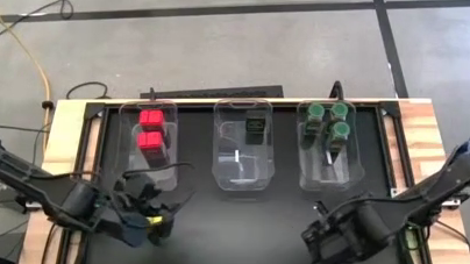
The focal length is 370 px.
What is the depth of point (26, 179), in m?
0.668
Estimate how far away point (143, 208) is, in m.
0.786
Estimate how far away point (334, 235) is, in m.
0.699
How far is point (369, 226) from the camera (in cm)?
62.5
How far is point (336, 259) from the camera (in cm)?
67.5
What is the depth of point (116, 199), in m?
0.766
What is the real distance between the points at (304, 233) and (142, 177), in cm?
35.9
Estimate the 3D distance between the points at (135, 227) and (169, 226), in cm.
9.5
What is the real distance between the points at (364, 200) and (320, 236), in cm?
12.4
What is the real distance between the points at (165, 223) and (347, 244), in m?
0.355
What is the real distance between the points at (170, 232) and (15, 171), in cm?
31.1
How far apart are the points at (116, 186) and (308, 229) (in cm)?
43.8
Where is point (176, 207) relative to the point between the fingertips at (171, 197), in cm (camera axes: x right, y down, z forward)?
1.6, 2.1, -3.2
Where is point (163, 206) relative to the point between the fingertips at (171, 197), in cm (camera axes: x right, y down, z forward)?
-0.2, 1.1, -8.5
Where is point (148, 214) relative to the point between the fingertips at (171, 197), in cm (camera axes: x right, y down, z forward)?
-3.4, 2.8, -9.0
